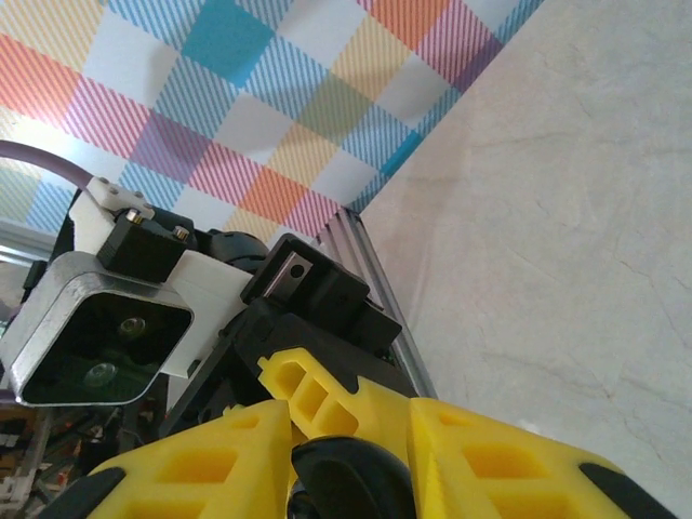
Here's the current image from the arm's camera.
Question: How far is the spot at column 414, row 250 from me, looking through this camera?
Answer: 57.6 centimetres.

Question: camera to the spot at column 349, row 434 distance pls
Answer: 12.7 centimetres.

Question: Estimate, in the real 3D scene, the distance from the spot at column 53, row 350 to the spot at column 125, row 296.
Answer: 2.3 centimetres.

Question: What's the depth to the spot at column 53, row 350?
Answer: 11.7 centimetres.

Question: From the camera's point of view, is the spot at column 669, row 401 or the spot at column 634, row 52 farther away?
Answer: The spot at column 634, row 52.

